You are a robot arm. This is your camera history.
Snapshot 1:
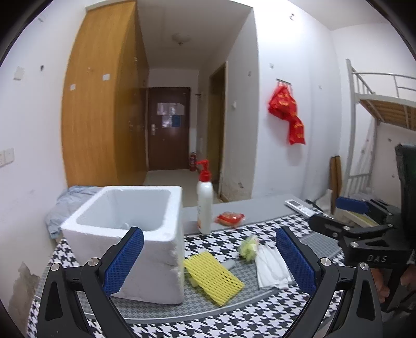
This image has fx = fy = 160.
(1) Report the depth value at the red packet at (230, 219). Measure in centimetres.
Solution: 46.4 cm
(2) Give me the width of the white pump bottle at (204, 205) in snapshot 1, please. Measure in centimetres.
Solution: 3.9 cm
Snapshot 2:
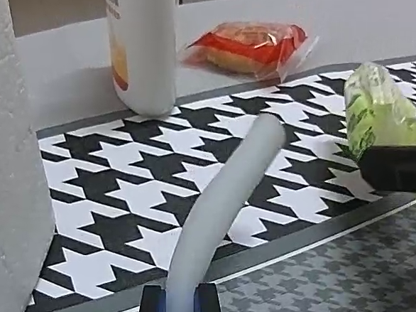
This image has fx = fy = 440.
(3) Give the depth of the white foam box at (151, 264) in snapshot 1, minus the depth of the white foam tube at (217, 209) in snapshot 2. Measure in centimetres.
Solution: 4.8 cm
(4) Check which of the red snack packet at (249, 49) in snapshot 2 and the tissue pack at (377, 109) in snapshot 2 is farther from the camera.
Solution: the red snack packet
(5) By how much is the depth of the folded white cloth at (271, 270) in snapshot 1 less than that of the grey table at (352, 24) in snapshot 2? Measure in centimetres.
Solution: 10.0 cm
